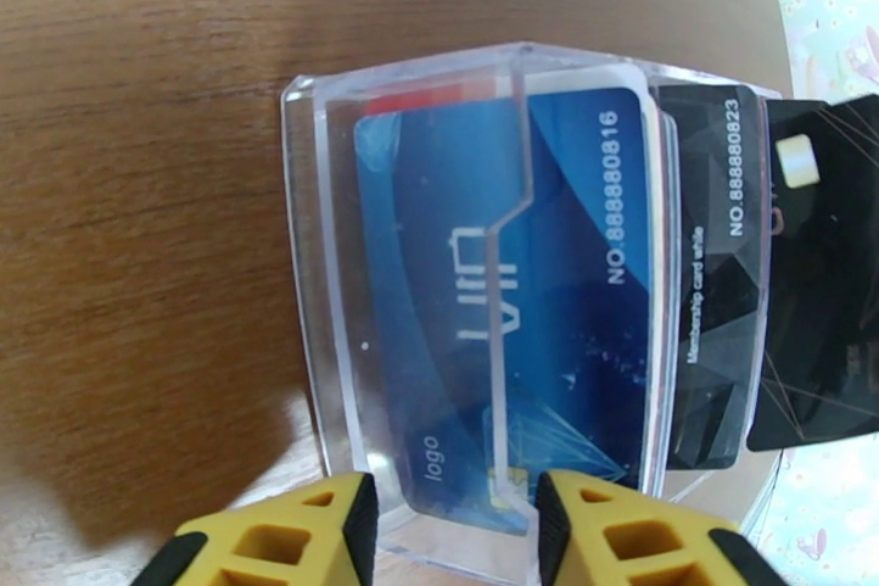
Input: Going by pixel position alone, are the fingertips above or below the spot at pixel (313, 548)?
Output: above
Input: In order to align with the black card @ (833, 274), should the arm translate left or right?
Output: right
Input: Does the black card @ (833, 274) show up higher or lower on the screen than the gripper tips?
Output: higher
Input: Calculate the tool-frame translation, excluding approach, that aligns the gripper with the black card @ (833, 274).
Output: 88 mm right, then 29 mm up
